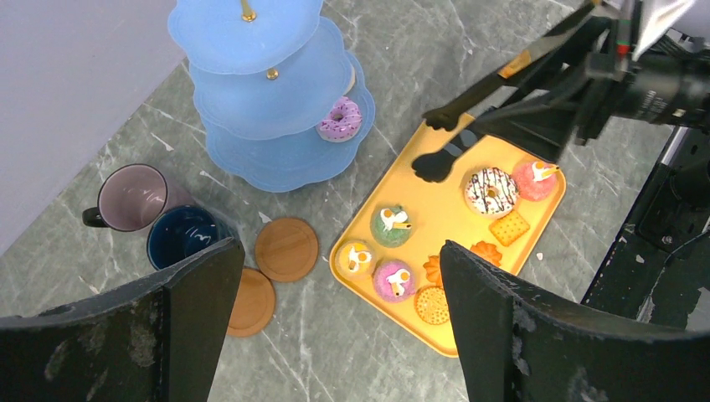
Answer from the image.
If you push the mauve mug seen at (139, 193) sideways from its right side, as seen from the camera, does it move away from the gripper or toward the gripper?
away from the gripper
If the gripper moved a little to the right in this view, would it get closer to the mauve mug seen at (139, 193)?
no
